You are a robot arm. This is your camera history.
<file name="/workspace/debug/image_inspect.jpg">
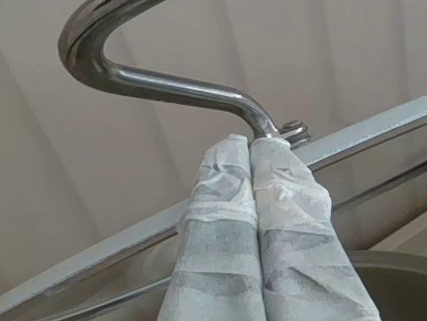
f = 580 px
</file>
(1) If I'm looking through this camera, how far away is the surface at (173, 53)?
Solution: around 37.5 centimetres
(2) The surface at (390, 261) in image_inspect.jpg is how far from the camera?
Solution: around 42.6 centimetres
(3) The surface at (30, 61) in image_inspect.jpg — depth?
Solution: around 33.3 centimetres
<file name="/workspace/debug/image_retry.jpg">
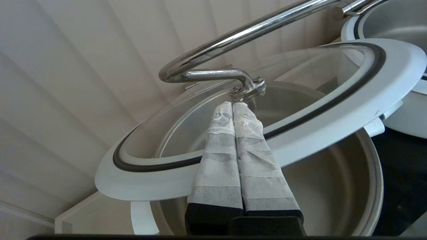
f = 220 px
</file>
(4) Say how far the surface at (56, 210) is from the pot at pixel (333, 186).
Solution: around 54.6 centimetres
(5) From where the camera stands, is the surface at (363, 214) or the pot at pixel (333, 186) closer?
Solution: the surface at (363, 214)
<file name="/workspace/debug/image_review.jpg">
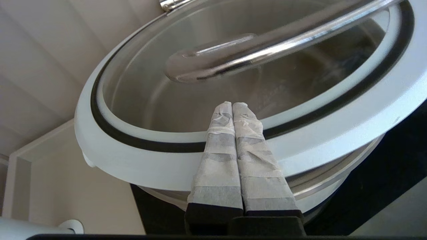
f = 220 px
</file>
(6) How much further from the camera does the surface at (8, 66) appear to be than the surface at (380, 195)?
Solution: around 7.1 centimetres
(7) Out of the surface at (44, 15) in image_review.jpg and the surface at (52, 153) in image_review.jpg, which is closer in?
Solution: the surface at (44, 15) in image_review.jpg
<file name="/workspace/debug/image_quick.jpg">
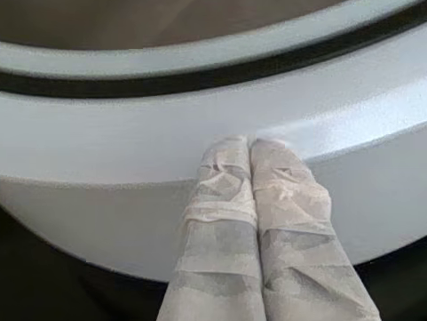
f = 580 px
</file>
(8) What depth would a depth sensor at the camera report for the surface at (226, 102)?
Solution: around 13.3 centimetres
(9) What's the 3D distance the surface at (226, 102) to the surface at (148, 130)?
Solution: around 2.0 centimetres
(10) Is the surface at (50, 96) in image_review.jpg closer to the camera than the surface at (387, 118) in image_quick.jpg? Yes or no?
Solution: no
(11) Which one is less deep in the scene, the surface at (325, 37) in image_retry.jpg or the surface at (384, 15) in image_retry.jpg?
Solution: the surface at (384, 15) in image_retry.jpg
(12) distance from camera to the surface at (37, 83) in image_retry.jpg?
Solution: around 30.0 centimetres
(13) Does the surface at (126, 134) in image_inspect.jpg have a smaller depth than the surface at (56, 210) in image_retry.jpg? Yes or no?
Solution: yes
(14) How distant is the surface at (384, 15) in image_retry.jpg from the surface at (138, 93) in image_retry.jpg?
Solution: around 50.7 centimetres
